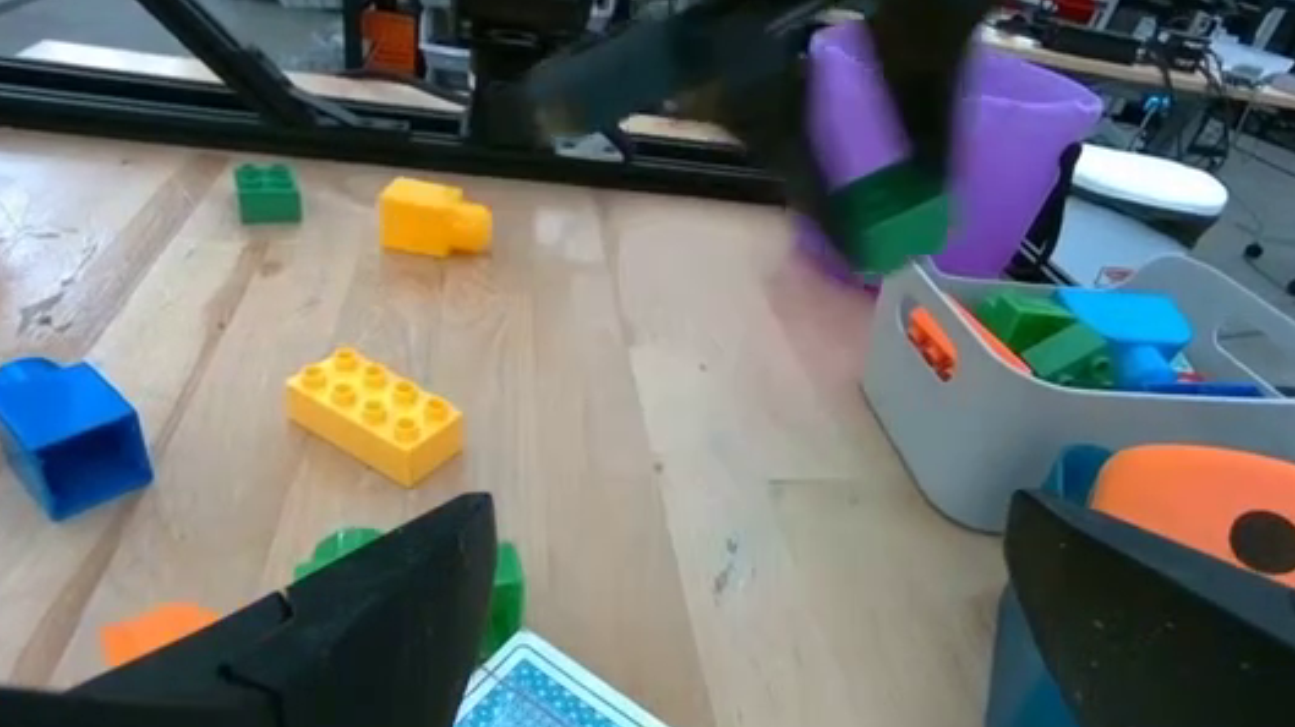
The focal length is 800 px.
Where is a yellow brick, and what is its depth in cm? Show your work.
Location: (356, 405)
Edge pixels: (303, 373), (449, 456)
Apparent size = √((449 − 303)² + (456 − 373)²) = 168 px
True size ≈ 6.5 cm
Distance from the camera = focal length × true size ÷ apparent size = 800 × 6.5 ÷ 168 = 31.0 cm
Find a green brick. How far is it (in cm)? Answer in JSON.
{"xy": [263, 182], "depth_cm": 44.1}
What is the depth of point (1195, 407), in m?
0.300
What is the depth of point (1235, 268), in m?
3.146
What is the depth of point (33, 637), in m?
0.225
